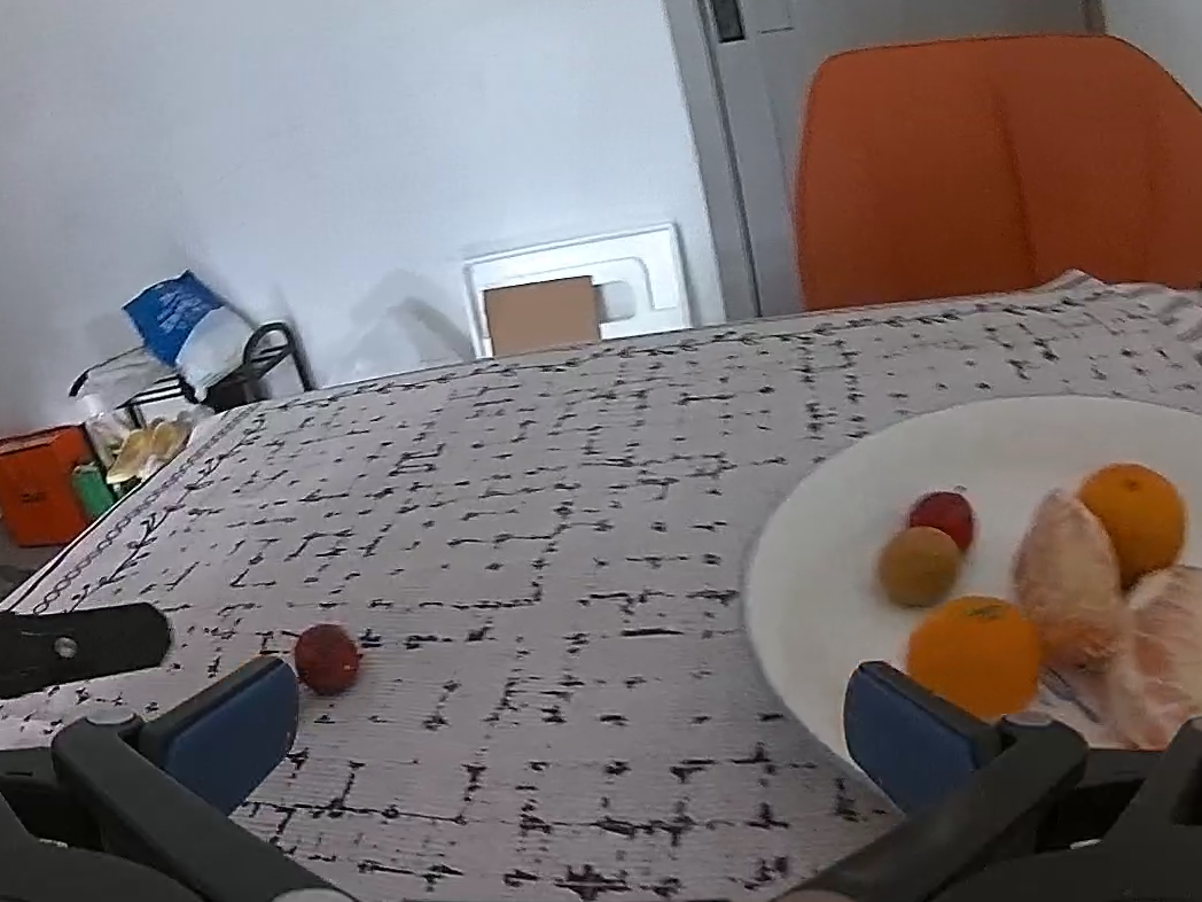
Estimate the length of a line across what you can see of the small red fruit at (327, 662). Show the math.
True size ≈ 2.7 cm
Edges: (327, 624), (327, 696)
Size in pixels = 696 - 624 = 72 px
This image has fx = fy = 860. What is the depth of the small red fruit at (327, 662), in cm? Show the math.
Distance from the camera = focal length * true size / size in pixels = 860 * 2.7 / 72 = 32.2 cm
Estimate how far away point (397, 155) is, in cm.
176.1
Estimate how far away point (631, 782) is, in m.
0.236
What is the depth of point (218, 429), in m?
0.609
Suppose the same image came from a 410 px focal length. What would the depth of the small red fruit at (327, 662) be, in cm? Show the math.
Distance from the camera = focal length * true size / size in pixels = 410 * 2.7 / 72 = 15.4 cm
